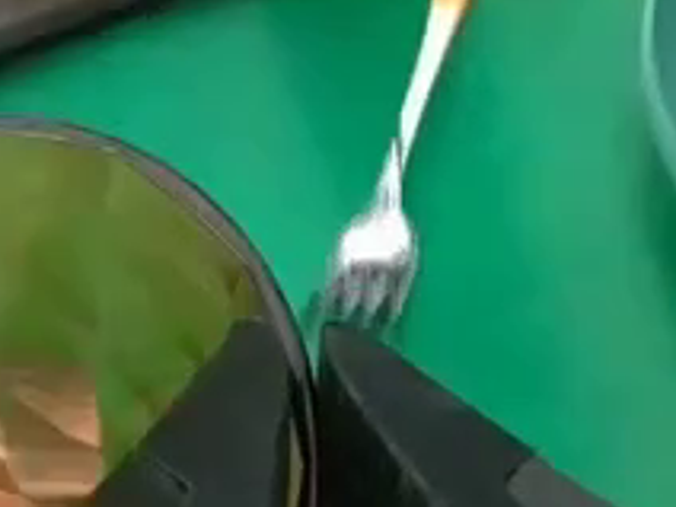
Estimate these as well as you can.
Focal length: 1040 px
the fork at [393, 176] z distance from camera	33.0 centimetres.
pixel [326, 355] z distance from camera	9.7 centimetres.
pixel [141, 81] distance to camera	39.2 centimetres.
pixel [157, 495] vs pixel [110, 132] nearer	Pixel [157, 495].
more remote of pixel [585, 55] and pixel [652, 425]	Pixel [585, 55].
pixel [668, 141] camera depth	28.0 centimetres.
